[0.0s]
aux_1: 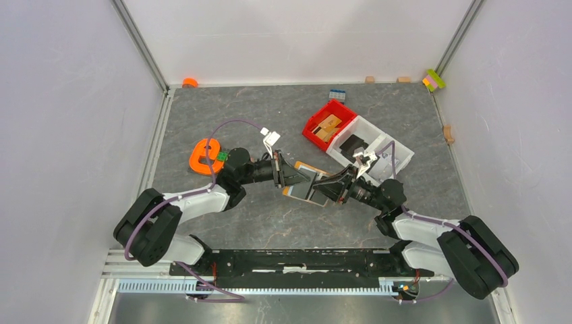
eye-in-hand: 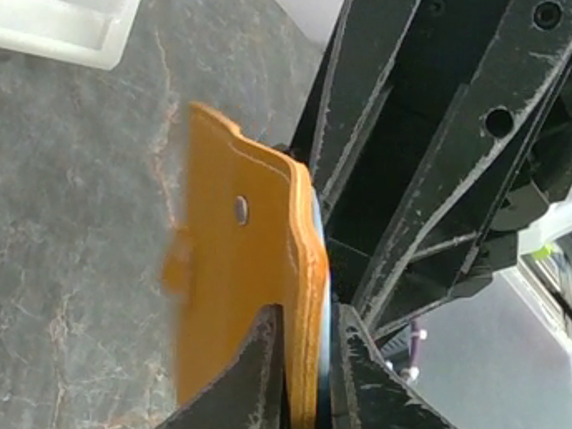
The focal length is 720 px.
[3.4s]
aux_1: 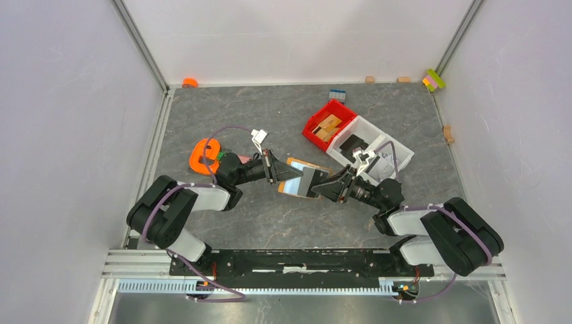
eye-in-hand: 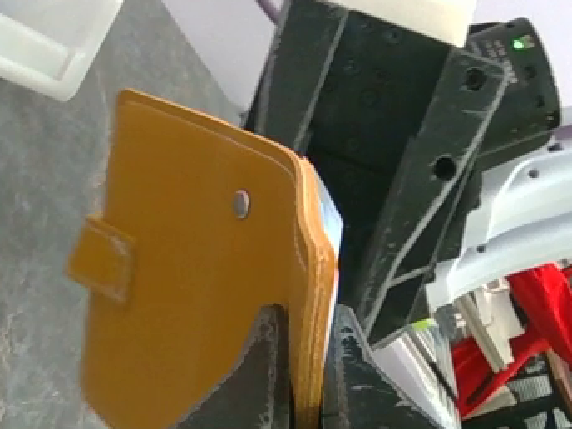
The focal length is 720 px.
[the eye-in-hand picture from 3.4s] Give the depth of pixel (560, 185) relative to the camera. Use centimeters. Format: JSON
{"result_cm": 39.7}
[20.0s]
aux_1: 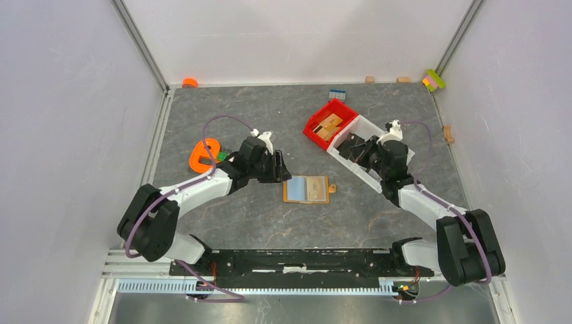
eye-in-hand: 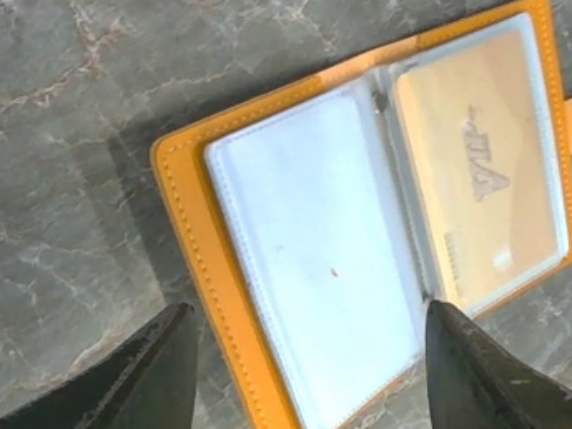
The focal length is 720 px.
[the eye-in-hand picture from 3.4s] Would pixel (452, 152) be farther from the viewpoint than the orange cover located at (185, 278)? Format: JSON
{"result": true}
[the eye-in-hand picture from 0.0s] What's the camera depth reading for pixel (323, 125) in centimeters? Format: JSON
{"result_cm": 19.3}
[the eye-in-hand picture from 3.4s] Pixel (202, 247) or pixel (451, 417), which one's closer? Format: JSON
{"result": "pixel (202, 247)"}
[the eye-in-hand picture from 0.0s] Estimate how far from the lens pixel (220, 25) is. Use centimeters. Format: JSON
{"result_cm": 57.9}
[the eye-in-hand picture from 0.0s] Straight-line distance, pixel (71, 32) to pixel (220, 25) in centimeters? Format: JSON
{"result_cm": 22.0}
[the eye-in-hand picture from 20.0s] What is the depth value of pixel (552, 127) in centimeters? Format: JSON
{"result_cm": 25.7}
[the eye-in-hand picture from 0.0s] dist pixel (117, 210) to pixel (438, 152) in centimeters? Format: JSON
{"result_cm": 24.8}
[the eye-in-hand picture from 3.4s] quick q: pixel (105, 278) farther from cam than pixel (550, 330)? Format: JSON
{"result": false}
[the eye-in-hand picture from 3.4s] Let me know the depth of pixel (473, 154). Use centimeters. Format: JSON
{"result_cm": 23.4}
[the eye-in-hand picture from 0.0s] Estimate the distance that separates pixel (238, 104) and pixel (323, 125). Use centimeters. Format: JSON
{"result_cm": 36.3}
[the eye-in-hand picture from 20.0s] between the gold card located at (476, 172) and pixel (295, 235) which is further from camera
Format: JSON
{"result": "gold card located at (476, 172)"}
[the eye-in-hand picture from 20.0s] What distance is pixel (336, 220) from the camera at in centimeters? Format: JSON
{"result_cm": 21.2}
